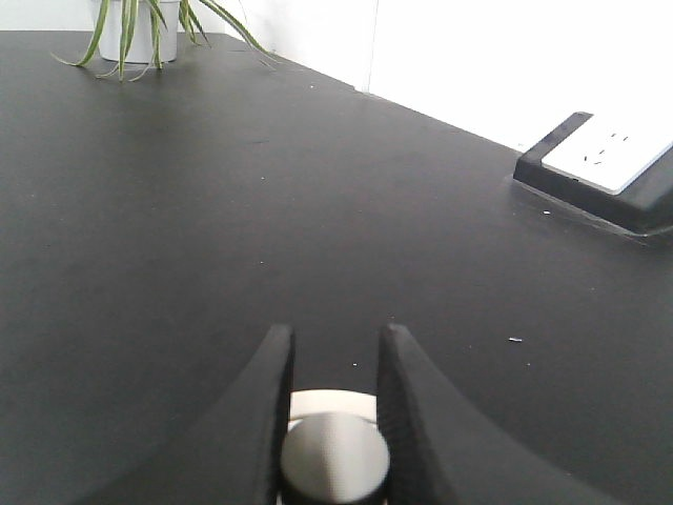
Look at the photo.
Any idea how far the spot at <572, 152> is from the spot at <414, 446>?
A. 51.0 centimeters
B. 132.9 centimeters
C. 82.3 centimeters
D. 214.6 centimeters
A. 51.0 centimeters
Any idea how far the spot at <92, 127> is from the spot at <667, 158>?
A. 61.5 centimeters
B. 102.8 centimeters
A. 61.5 centimeters
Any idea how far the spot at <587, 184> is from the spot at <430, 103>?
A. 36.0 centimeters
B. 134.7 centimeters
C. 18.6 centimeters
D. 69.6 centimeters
A. 36.0 centimeters
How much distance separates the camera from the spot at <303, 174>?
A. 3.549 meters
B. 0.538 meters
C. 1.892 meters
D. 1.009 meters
B. 0.538 meters
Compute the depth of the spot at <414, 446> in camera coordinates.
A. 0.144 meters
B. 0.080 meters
B. 0.080 meters
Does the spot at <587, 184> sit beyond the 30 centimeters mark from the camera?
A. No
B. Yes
B. Yes
